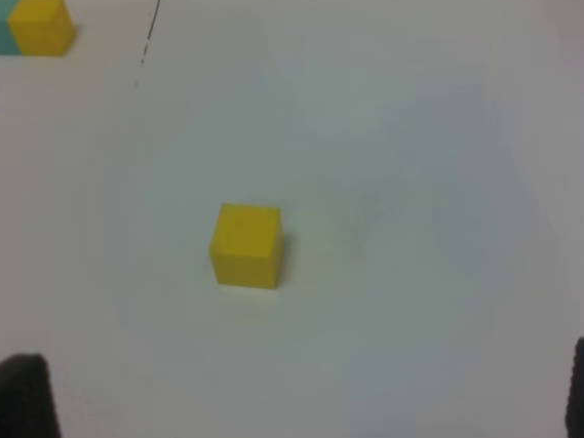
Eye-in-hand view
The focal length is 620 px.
<question>From the camera, how far is the surface at (x=500, y=170)? Report lengths in cm.</question>
<answer>43.4 centimeters.</answer>
<question>Please compute the straight-line distance between the surface at (x=539, y=276) and the surface at (x=51, y=77). Report lengths in cm.</question>
<answer>41.5 centimeters.</answer>
<question>For this image, is the surface at (x=463, y=84) less than 80 centimeters away from the camera? Reply YES or NO.</question>
<answer>YES.</answer>
<question>What's the spatial distance between the surface at (x=385, y=113) and the surface at (x=472, y=237)? Report lengths in cm.</question>
<answer>12.8 centimeters.</answer>
<question>is the surface at (x=168, y=354) more distant from the lens than the surface at (x=385, y=113)
Reply YES or NO.</question>
<answer>NO.</answer>
